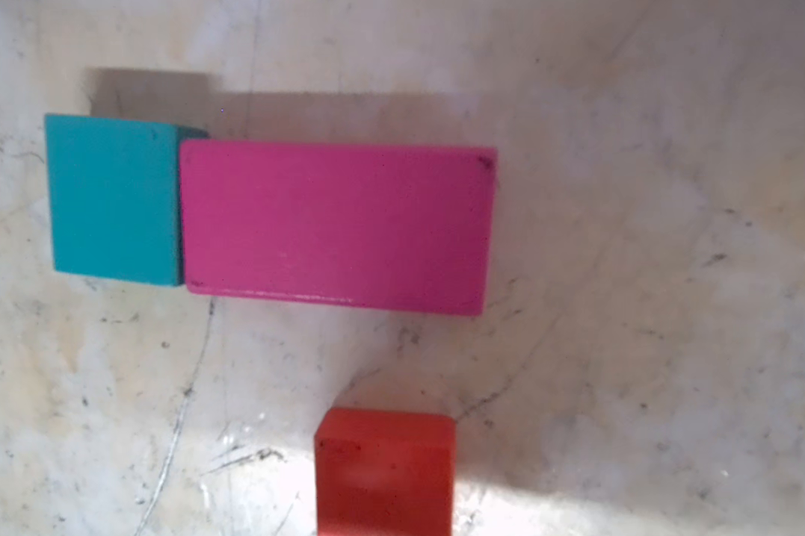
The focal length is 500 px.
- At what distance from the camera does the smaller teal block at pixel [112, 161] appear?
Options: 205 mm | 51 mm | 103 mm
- 103 mm
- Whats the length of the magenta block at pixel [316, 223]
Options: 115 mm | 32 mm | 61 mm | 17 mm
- 61 mm
